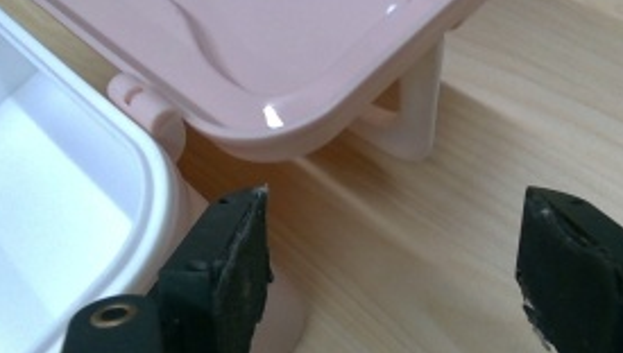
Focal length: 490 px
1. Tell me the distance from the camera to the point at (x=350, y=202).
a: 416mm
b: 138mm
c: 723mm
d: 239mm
d
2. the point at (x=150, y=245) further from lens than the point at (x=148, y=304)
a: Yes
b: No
a
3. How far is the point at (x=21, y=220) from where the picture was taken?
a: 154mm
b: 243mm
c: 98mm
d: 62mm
b
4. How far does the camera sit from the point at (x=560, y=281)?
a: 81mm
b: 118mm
a
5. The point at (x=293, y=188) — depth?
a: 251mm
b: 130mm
a
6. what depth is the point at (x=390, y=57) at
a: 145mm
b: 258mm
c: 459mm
a
